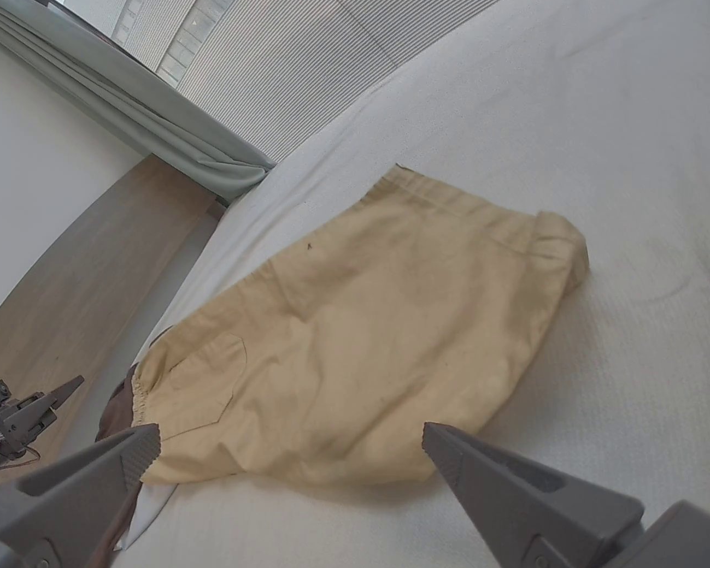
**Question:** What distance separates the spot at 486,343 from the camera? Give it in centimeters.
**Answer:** 13.5

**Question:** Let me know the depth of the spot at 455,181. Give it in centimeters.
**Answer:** 25.7

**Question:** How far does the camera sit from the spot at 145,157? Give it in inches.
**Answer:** 38.8

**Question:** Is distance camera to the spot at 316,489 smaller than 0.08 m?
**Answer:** No

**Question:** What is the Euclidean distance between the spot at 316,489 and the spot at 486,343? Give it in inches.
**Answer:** 5.3

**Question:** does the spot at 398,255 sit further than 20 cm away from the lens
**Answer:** Yes

